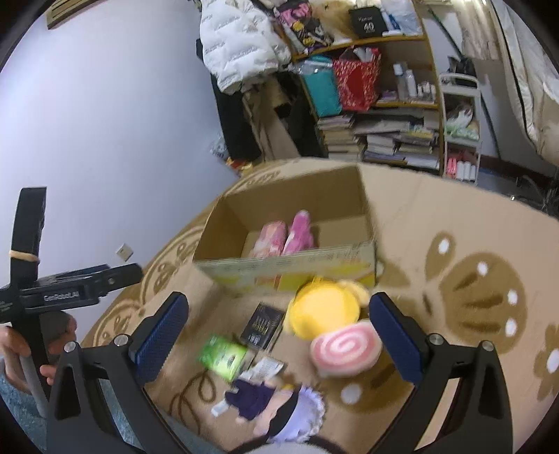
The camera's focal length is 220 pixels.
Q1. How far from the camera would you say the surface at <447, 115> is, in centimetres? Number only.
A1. 63.1

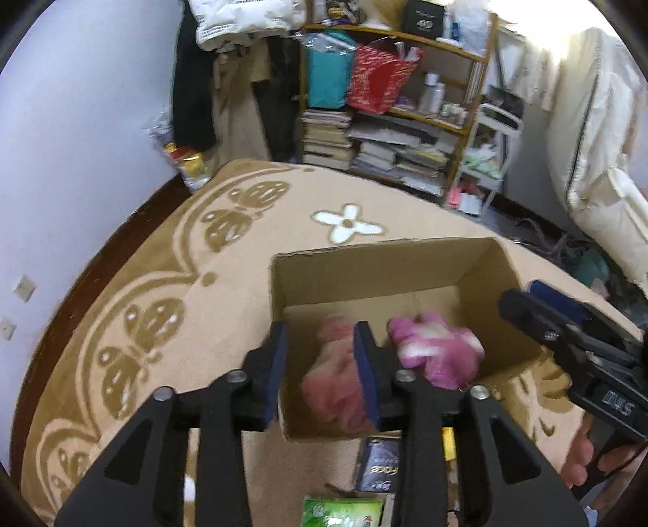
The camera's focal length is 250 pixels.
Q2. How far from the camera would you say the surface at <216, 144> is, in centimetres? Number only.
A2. 92.7

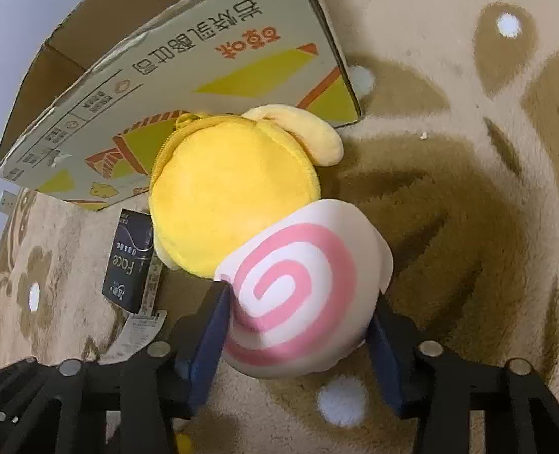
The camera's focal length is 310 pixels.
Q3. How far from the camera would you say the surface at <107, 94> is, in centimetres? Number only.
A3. 11.7

